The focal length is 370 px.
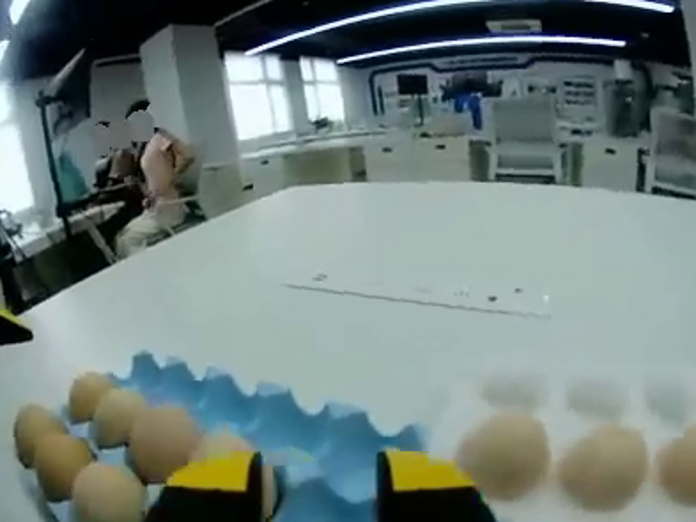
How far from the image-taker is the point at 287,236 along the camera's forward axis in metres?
0.640

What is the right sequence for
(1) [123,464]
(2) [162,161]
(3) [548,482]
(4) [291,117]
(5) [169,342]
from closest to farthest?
1. (3) [548,482]
2. (1) [123,464]
3. (5) [169,342]
4. (2) [162,161]
5. (4) [291,117]

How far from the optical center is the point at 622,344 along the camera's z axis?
0.799 feet

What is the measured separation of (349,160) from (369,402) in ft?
12.436

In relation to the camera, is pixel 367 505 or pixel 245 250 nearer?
pixel 367 505

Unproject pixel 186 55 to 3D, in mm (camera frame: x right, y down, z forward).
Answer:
(-1832, -2455, 3598)

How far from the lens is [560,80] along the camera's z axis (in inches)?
213.37

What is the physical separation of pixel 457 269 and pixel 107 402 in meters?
0.373

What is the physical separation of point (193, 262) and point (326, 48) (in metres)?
6.879

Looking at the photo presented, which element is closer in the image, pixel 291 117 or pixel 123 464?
pixel 123 464

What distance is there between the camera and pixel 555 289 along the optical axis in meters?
0.344

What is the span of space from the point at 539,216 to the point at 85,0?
13.189 ft

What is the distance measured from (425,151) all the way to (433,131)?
193 millimetres

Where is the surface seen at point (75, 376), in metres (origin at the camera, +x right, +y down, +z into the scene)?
(-0.284, 0.118, 0.299)

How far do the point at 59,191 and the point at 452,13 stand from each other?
232.39 inches

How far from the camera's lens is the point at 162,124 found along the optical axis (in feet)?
12.815

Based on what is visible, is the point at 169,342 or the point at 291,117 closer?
the point at 169,342

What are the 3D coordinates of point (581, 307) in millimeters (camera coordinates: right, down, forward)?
(225, 41, 305)

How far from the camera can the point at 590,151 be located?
6.351ft

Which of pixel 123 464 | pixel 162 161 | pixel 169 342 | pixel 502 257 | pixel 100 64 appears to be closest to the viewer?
pixel 123 464

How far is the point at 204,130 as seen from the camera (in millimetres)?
3996

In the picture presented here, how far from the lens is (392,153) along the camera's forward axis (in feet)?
8.495

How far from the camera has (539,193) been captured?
71.1 cm
